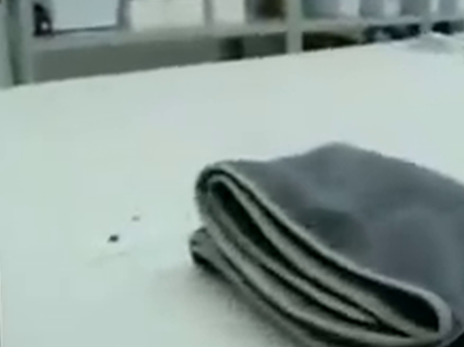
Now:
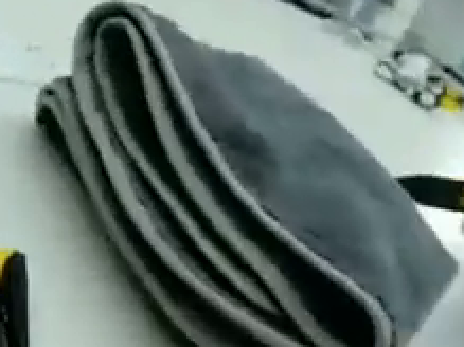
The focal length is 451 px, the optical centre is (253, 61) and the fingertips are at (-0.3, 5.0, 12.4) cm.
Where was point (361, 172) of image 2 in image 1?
[428, 196]
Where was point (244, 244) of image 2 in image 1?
[345, 287]
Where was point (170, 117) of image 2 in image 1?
[274, 226]
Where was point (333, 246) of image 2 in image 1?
[412, 265]
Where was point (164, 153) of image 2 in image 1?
[278, 251]
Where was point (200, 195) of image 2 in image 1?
[309, 267]
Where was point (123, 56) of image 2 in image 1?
[230, 198]
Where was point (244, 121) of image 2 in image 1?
[323, 206]
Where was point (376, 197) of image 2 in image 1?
[442, 211]
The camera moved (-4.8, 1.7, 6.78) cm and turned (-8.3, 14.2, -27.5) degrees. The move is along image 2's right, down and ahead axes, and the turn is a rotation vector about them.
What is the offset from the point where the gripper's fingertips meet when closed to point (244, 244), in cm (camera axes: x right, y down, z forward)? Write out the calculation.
Same point in image 1: (345, 287)
Lens distortion: noticeable, but triangulation still works here
With the camera's turn undone = (345, 287) rotated by (8.3, -14.2, 27.5) degrees = (140, 204)
Shift in x = 140 - 244 = -104 px
Pixels from centre = 140 - 253 = -113 px
Depth = (focal length · move right - pixels from centre · move ahead) / shift = (451 · (-4.8) - (-113) · 6.78) / (-104) = (-2164.8 - (-766.14)) / (-104) = -1398.66 / (-104) = 13.4 cm
Right of the camera ≈ -0.3 cm
Down from the camera ≈ 5.8 cm
Offset = (right, down, depth) - fingertips = (-0.3, 5.8, 13.4) - (-0.3, 5.0, 12.4) = (0.0, 0.8, 1.0) cm
Would the fingertips close on that exact spot? maybe
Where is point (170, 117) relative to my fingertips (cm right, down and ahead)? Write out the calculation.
Same point in image 1: (274, 226)
Lens distortion: small
With the camera's turn undone = (274, 226) rotated by (8.3, -14.2, 27.5) degrees = (102, 127)
Shift in x = 102 - 170 = -68 px
Pixels from centre = 102 - 253 = -151 px
Depth = (focal length · move right - pixels from centre · move ahead) / shift = (451 · (-4.8) - (-151) · 6.78) / (-68) = (-2164.8 - (-1023.78)) / (-68) = -1141.02 / (-68) = 16.8 cm
Right of the camera = (x - centre x) · depth / focal length = (170 - 253) · 16.8 / 451 = -3.1 cm
Down from the camera = (y - centre y) · depth / focal length = (117 - 61) · 16.8 / 451 = 2.1 cm
Offset = (right, down, depth) - fingertips = (-3.1, 2.1, 16.8) - (-0.3, 5.0, 12.4) = (-2.8, -2.9, 4.4) cm
Would the fingertips close on that exact spot? no
